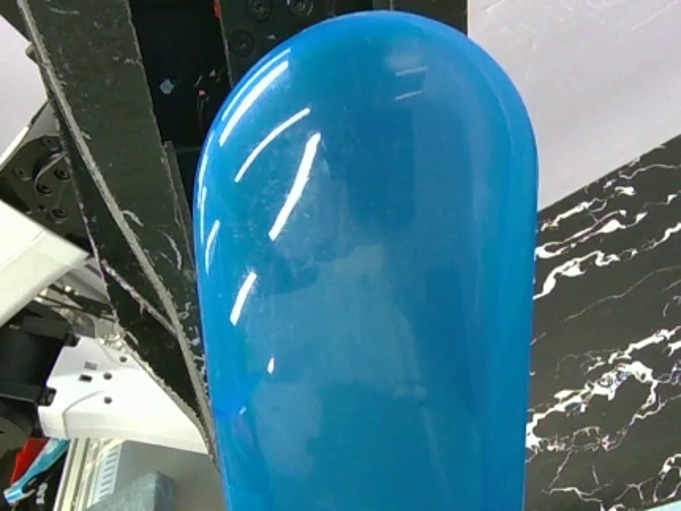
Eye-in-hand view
Operator: Quick one: the spot at pixel x=605, y=264 nearer the lens than the spot at pixel x=381, y=497?
A. Yes
B. No
Robot: B
Operator: the depth at the spot at pixel x=282, y=372?
A. 5.7 inches
B. 4.0 inches
C. 8.2 inches
Robot: B
Operator: How far off is the spot at pixel x=210, y=182 from whoever took this picture?
A. 3.9 inches
B. 0.7 inches
C. 2.2 inches
D. 1.3 inches
Robot: A
Operator: If I'm looking through this camera, how far away is the spot at pixel x=372, y=73?
A. 1.9 inches
B. 6.9 inches
C. 3.7 inches
Robot: C
